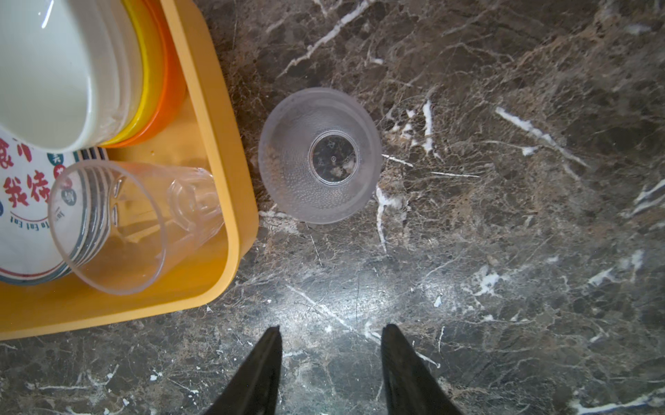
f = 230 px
<question>Is the yellow bowl at pixel column 144, row 23 less or more of a hazard to an arm working on the right side of the view than to one on the left?</question>
<answer>Less</answer>
<question>After spinning the image half a turn, is the orange bowl at pixel column 174, row 88 on the right-hand side?</question>
<answer>Yes</answer>
